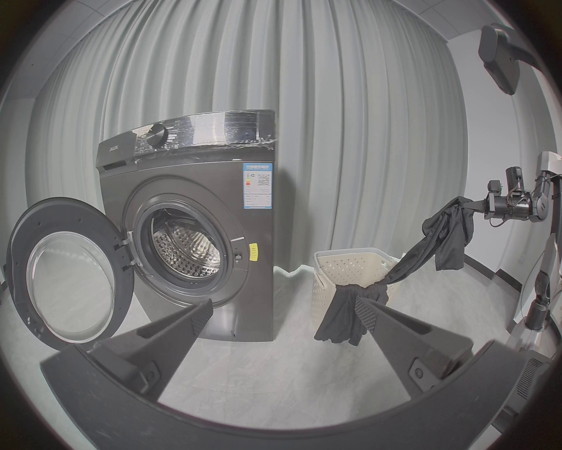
Which would the camera see as farther away: the metal drum located at x=183, y=249 or the point at x=226, y=299?
the metal drum located at x=183, y=249
Compute the depth of the point at x=275, y=272 in camera coordinates.
109.5 cm
I need to know if the point at x=174, y=131 is closer than 50 cm to the camera. True or false?
true
depth from camera for the point at x=248, y=194
35.9 cm
Range to the point at x=323, y=249?
105.6 cm
What depth does the camera see the point at x=336, y=325 at?
45.5 cm
